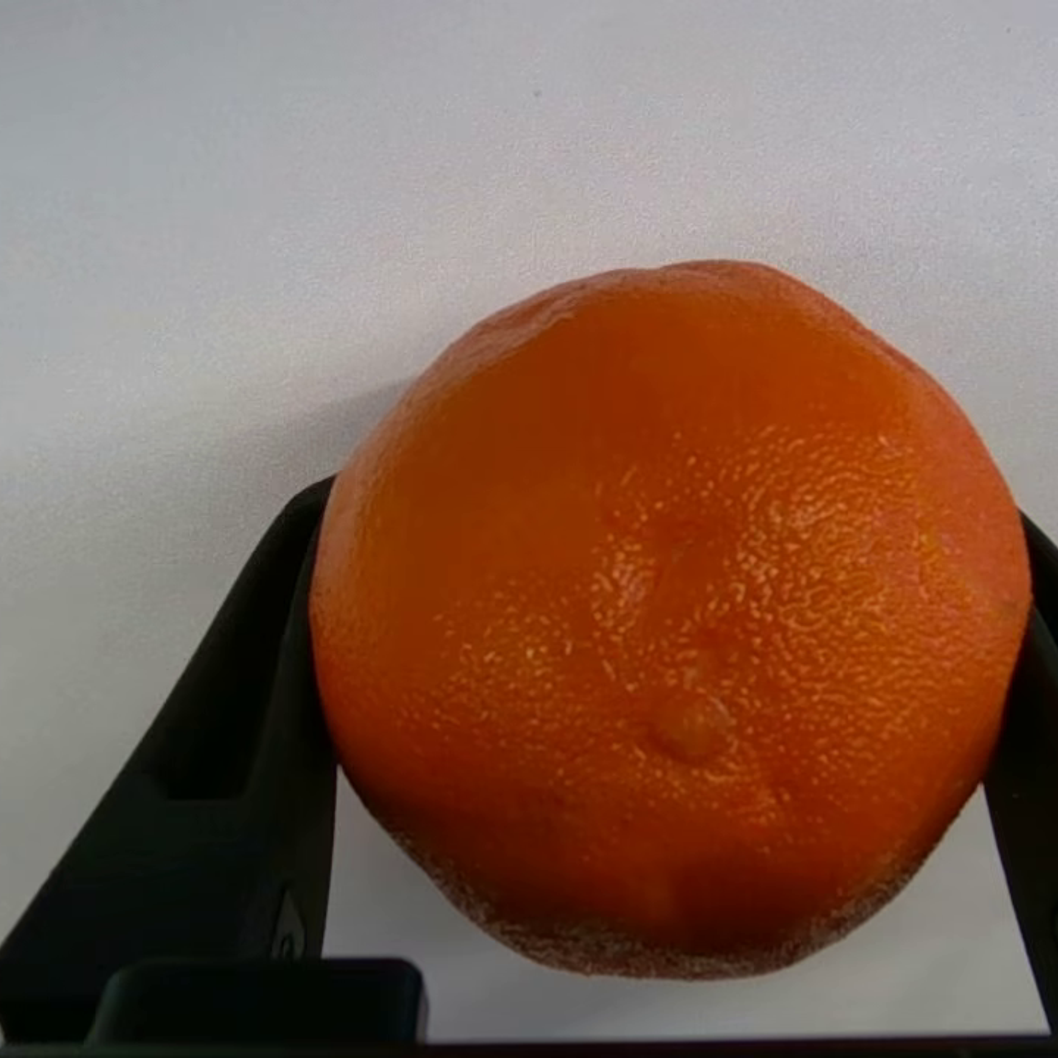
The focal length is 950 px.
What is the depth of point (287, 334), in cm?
13.7
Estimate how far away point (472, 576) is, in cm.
7.3
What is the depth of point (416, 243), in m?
0.14
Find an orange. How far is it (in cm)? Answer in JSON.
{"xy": [673, 570], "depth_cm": 7.1}
